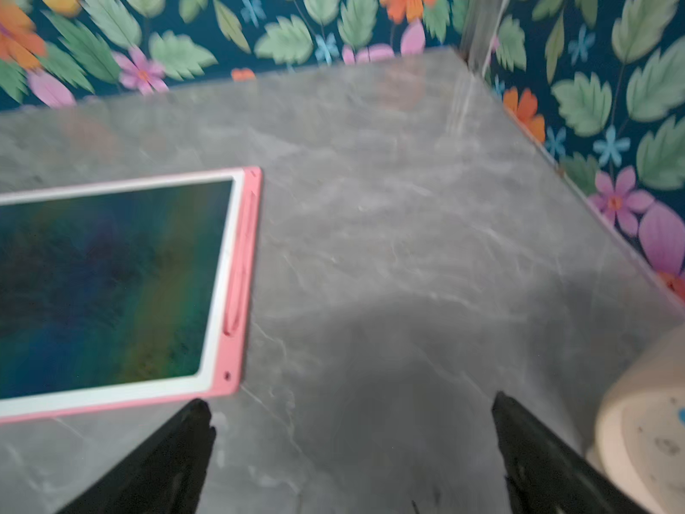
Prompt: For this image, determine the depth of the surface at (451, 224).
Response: 9.6 inches

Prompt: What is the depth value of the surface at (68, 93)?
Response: 14.4 inches

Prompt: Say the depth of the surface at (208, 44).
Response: 14.1 inches

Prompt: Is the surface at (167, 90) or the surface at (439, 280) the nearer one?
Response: the surface at (439, 280)

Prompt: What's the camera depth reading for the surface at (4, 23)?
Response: 12.1 inches

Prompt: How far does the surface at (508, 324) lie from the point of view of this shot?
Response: 7.7 inches

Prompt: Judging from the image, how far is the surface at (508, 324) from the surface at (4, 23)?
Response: 22.6 inches

